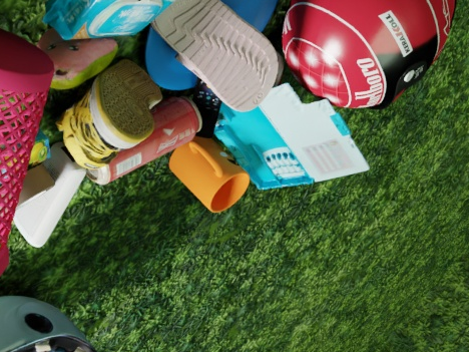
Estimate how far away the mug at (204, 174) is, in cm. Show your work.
Edge pixels: (181, 145), (237, 201)
Physical size ≈ 11.6 cm
Apparent size = √((237 − 181)² + (201 − 145)²) = 79 px
Focal length ≈ 920 px
Distance = focal length × physical size ÷ apparent size = 920 × 11.6 ÷ 79 = 135.1 cm
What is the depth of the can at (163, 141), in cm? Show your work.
Edge pixels: (101, 185), (191, 101)
Physical size ≈ 16.5 cm
Apparent size = √((191 − 101)² + (185 − 101)²) = 123 px
Distance = focal length × physical size ÷ apparent size = 920 × 16.5 ÷ 123 = 123.4 cm
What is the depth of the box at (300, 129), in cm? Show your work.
Edge pixels: (216, 136), (351, 136)
Physical size ≈ 19.3 cm
Apparent size = 351 − 216 = 135 px
Distance = focal length × physical size ÷ apparent size = 920 × 19.3 ÷ 135 = 131.5 cm
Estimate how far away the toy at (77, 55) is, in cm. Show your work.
Edge pixels: (36, 45), (117, 45)
Physical size ≈ 8.8 cm
Apparent size = 117 − 36 = 81 px
Distance = focal length × physical size ÷ apparent size = 920 × 8.8 ÷ 81 = 100.0 cm
